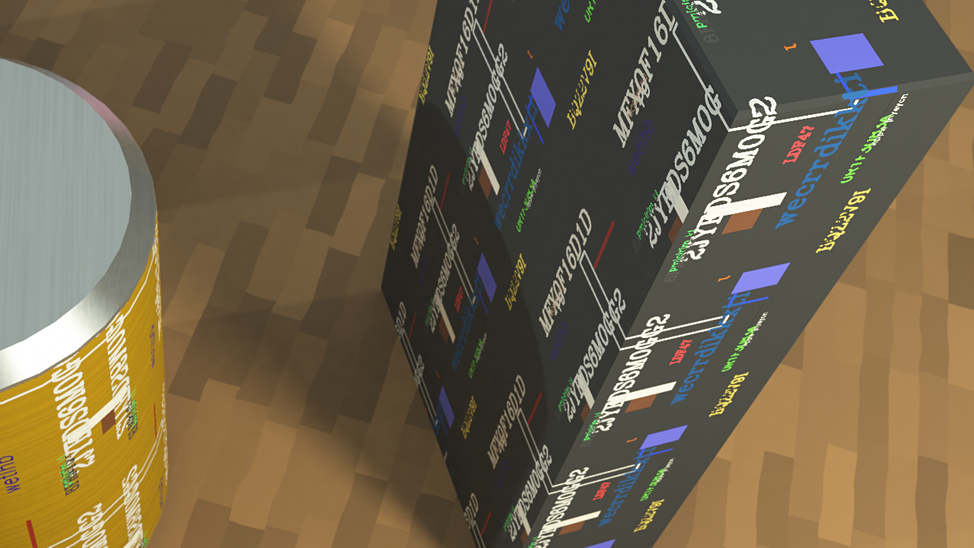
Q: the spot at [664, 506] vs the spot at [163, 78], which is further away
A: The spot at [163, 78]
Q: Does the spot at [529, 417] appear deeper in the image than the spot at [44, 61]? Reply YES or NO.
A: NO
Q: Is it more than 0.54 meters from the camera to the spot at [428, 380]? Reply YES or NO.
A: NO
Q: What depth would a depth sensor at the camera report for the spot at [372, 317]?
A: About 0.350 meters
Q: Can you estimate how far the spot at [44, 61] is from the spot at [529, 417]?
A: About 0.200 meters
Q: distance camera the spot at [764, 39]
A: About 0.180 meters
